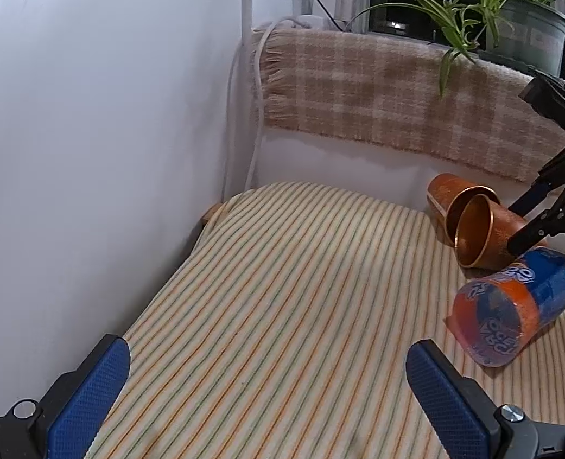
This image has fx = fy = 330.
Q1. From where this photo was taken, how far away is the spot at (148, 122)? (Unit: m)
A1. 0.270 metres

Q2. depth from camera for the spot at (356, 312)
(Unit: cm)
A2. 24.9 centimetres

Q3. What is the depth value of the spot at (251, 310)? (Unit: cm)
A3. 24.8 centimetres

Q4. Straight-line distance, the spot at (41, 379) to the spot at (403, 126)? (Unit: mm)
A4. 444 millimetres

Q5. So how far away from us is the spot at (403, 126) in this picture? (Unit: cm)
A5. 36.7 centimetres

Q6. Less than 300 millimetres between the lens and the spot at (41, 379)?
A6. yes

